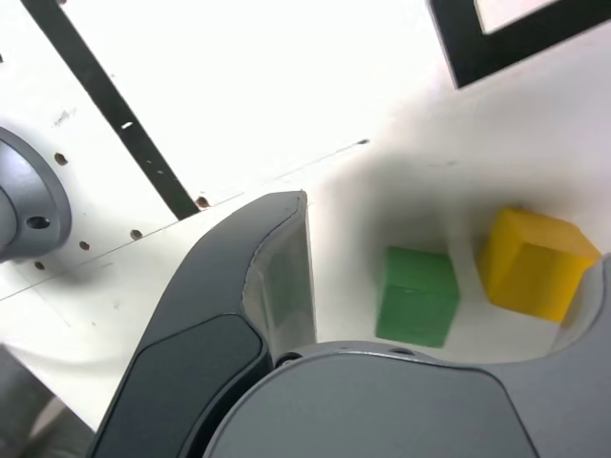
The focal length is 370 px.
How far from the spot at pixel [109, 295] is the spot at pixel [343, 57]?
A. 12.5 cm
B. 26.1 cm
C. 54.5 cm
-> B.
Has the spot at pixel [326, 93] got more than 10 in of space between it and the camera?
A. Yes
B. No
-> B.
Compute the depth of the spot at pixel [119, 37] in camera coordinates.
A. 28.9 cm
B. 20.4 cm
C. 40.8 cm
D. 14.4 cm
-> B.
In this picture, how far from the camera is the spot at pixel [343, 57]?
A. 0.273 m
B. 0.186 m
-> B.
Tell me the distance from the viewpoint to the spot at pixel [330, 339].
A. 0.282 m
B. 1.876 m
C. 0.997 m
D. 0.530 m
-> A.
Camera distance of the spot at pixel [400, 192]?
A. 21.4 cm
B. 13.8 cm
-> A.
